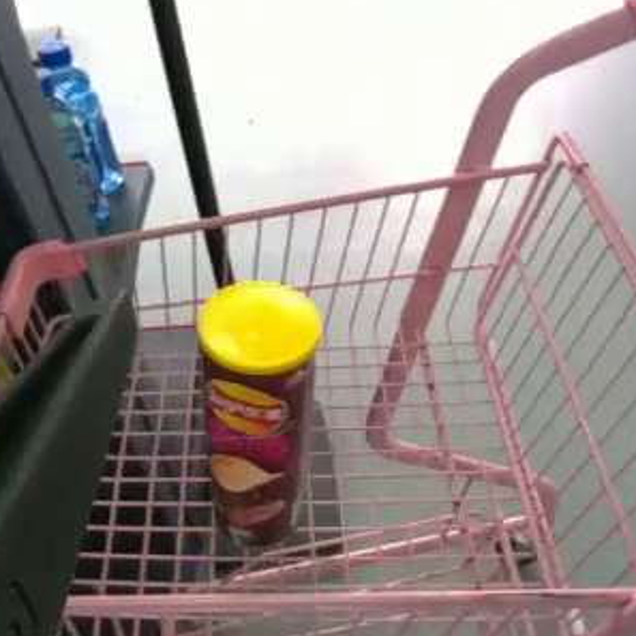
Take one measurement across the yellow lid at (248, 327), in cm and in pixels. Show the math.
Actual span ≈ 6.8 cm
Edge pixels: (198, 327), (320, 327)
Span in the image = 320 − 198 = 122 px
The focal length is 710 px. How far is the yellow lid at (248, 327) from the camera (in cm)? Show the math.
Depth = focal length × actual span ÷ span in the image = 710 × 6.8 ÷ 122 = 39.6 cm
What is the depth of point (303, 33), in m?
2.360
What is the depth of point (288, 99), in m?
2.110
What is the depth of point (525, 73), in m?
0.550
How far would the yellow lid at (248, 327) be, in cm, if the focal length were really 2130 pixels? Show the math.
Depth = focal length × actual span ÷ span in the image = 2130 × 6.8 ÷ 122 = 118.7 cm
